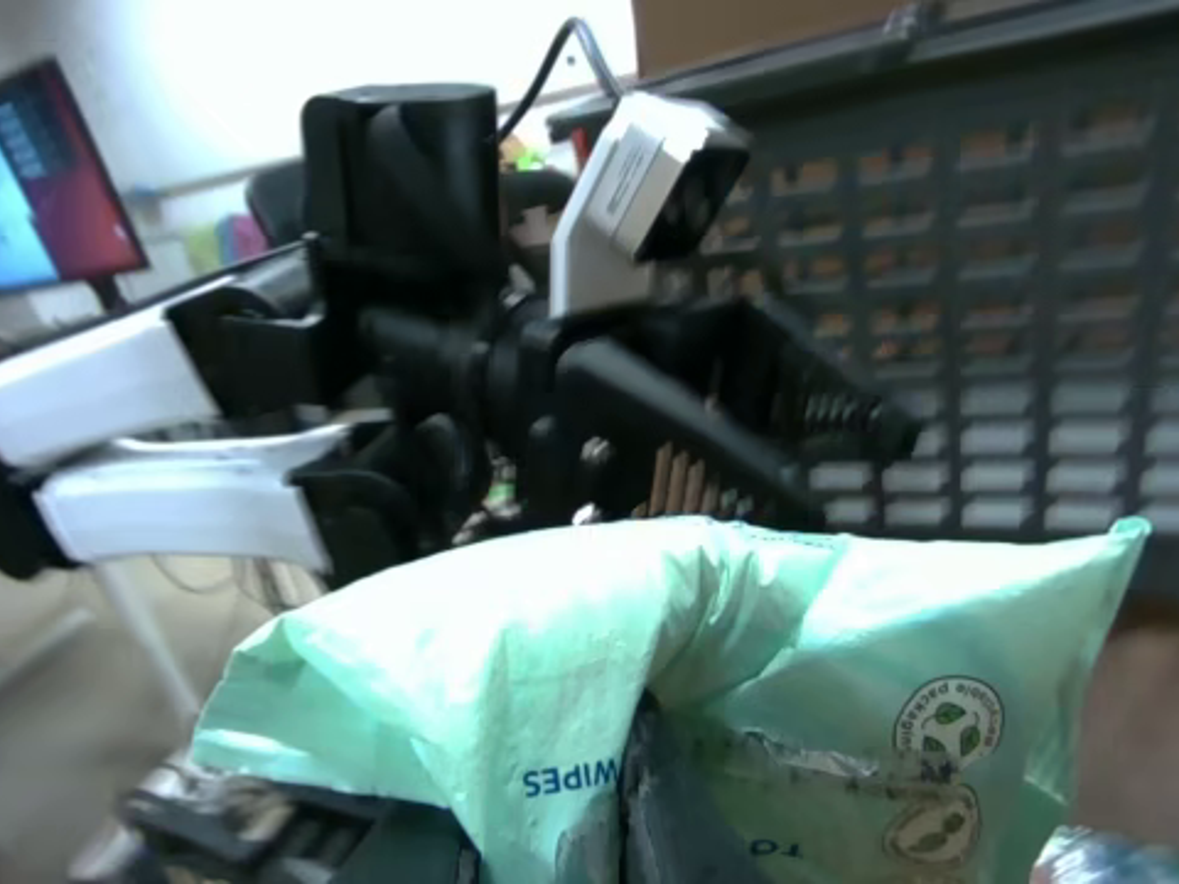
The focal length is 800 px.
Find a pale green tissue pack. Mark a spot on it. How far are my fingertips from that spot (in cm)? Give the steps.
Where the fingertips would meet: at (558, 732), depth ≈ 9.5 cm
Pale green tissue pack: at (865, 666), depth ≈ 9.1 cm
Ahead = object depth − fingertip depth = 9.1 − 9.5 = -0.4 cm
Right of the fingertips ≈ 3.5 cm
Down from the fingertips ≈ -0.9 cm
Distance = √(ahead² + right² + down²) = √((-0.4)² + 3.5² + (-0.9)²) = 3.6 cm
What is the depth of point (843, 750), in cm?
9.3
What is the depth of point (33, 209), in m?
1.303
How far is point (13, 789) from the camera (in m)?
1.511
